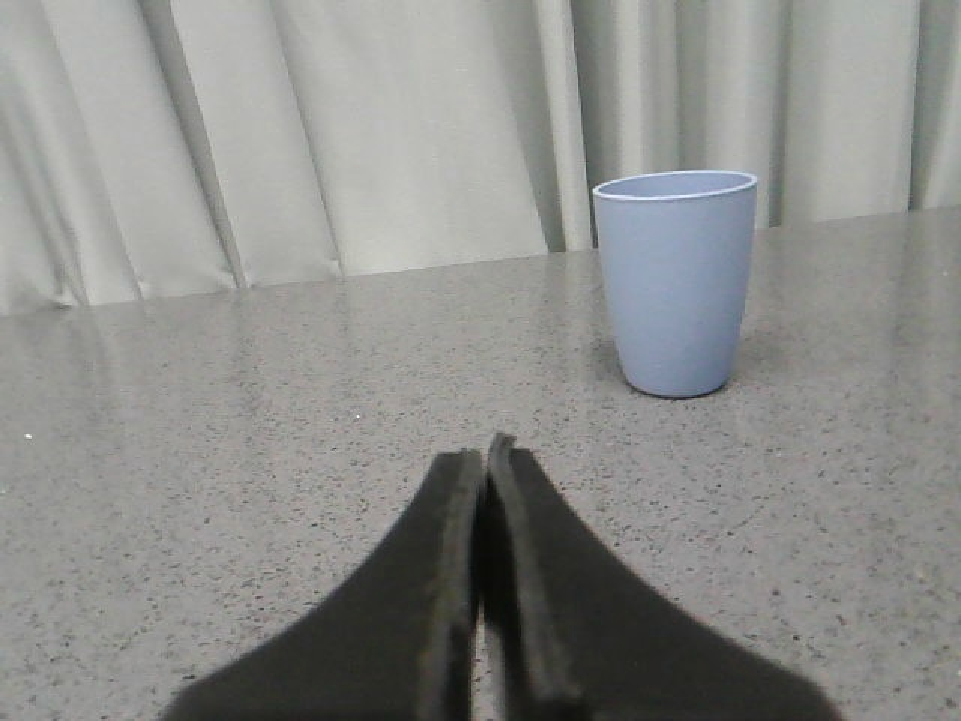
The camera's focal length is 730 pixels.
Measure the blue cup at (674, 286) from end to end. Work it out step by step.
Physical span ≈ 12.2 cm
Endpoints: (674, 171), (674, 397)
Apparent span = 397 - 171 = 226 px
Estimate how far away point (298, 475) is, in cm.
34.1
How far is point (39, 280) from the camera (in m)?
0.666
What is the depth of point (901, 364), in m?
0.392
